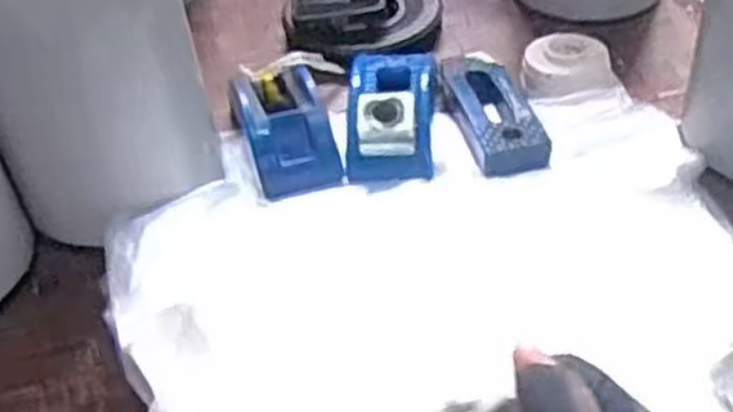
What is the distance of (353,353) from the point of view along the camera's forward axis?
0.550m

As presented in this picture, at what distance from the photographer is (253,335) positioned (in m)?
0.550

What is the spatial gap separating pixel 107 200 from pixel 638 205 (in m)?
0.342

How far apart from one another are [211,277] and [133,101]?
126mm

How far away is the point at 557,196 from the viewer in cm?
62.7

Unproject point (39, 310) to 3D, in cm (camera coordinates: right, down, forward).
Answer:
(-20.3, 6.6, 62.3)

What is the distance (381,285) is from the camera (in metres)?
0.589

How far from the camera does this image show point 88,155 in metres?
0.625

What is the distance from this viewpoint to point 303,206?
65.9 cm

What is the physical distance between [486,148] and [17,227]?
1.032ft

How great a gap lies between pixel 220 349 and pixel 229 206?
0.482 ft

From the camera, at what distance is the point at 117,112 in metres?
0.622

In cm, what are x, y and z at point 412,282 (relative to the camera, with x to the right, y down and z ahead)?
(2.9, 4.7, 59.0)

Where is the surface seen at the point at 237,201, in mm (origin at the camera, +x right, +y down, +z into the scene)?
(-86, -2, 670)

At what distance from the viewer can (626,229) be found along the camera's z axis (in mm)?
595

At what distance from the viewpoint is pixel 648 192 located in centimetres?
61.3

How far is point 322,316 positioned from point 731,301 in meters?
0.241
